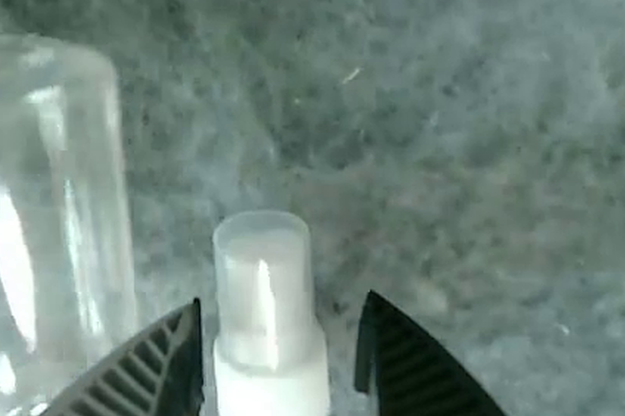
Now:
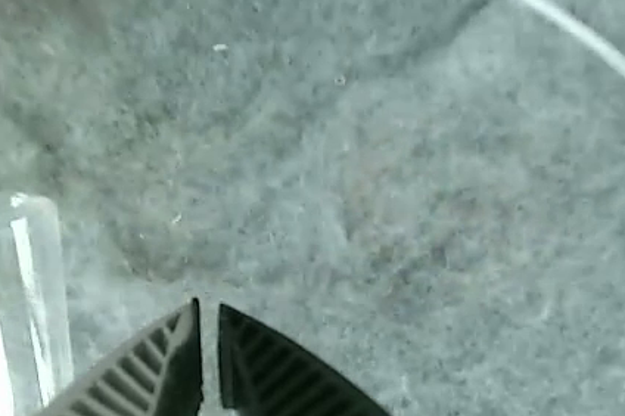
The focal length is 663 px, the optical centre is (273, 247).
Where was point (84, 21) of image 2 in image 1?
out of view
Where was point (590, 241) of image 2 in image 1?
out of view
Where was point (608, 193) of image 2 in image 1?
out of view
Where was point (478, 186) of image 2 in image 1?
out of view
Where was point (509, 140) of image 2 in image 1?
out of view
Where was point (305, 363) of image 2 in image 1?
on the gripper
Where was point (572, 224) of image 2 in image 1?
out of view
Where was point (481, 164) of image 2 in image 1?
out of view
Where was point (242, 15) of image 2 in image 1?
out of view
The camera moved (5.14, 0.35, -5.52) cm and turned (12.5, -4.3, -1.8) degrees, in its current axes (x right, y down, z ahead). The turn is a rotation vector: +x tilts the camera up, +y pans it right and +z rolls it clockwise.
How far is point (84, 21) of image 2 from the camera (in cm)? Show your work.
Same point in image 1: out of view, so can't triangulate
Depth by eye ≈ 17.2 cm
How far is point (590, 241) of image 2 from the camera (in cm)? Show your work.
Same point in image 1: out of view, so can't triangulate
Depth by eye ≈ 17.5 cm
